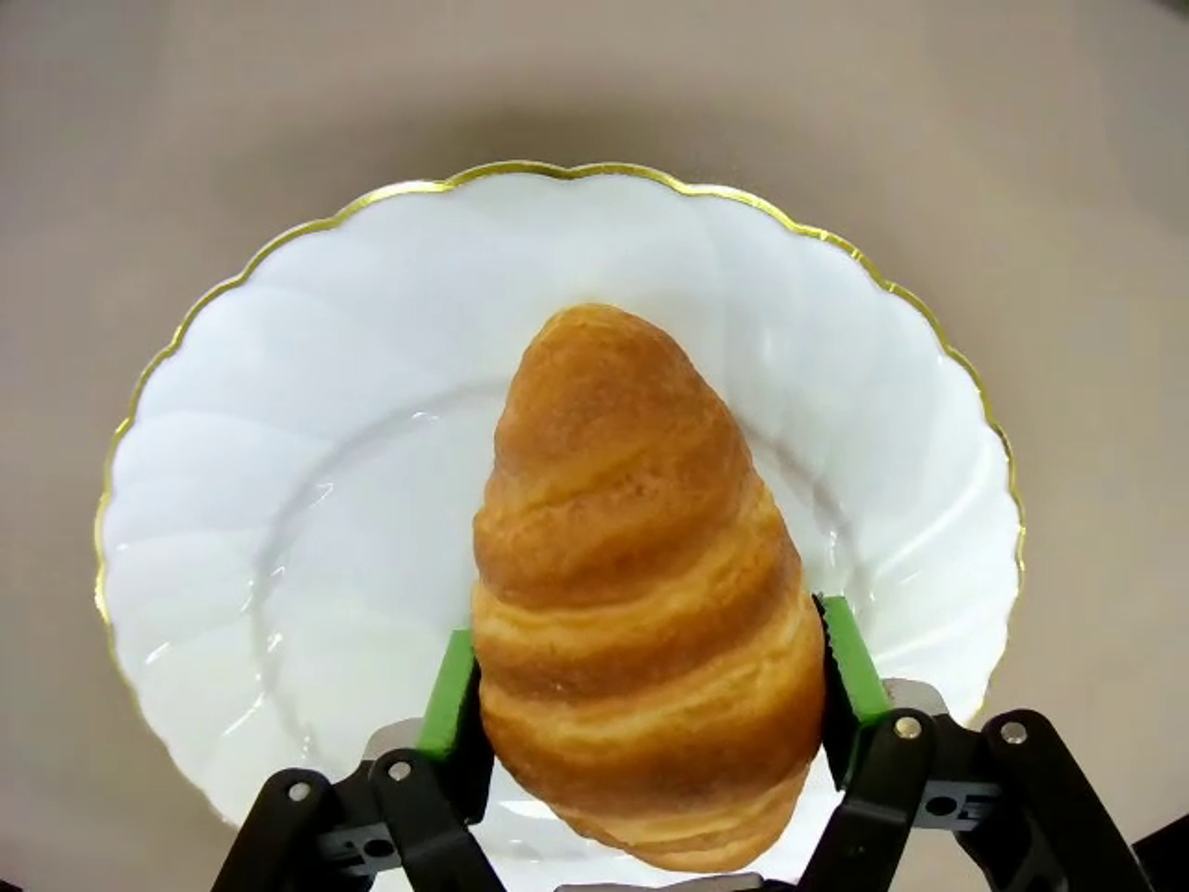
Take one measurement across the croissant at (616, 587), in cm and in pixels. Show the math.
Real span: about 5.9 cm
Edge pixels: (474, 587), (805, 587)
Apparent span = 805 - 474 = 331 px
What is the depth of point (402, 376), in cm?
11.6
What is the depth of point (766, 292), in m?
0.112
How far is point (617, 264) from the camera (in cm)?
11.0
